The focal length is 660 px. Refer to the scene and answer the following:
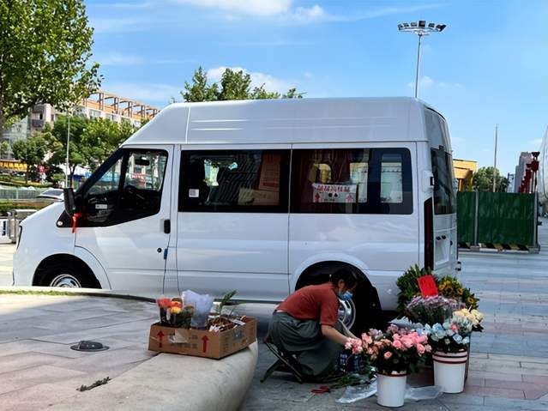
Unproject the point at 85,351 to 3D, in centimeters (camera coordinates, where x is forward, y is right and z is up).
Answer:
(523, -149, -115)

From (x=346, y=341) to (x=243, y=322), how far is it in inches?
37.6

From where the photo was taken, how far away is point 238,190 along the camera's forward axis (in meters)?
8.04

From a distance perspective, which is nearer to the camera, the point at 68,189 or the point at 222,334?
the point at 222,334

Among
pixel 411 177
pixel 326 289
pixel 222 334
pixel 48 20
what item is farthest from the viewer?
pixel 48 20

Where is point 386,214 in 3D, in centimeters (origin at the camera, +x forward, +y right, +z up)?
(756, 128, -10)

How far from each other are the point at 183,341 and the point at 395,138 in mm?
3779

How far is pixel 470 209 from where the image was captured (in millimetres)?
23645

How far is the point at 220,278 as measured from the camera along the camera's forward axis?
7.97 m

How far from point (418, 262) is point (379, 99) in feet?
6.37

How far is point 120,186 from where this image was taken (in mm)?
8374

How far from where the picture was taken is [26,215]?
845 inches

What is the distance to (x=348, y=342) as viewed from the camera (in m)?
5.63

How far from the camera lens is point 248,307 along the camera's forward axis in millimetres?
10289

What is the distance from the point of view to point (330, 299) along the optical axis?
6.02 metres

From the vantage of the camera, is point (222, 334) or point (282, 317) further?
point (282, 317)

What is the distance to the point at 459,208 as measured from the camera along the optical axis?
78.6ft

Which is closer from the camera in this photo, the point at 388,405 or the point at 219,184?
the point at 388,405

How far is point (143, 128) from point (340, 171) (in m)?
2.54

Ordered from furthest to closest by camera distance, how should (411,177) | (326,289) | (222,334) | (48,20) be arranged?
(48,20), (411,177), (326,289), (222,334)

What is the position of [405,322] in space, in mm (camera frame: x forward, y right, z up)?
(9533, 1889, -1679)

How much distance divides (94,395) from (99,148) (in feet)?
255

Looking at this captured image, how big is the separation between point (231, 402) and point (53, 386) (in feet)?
4.02
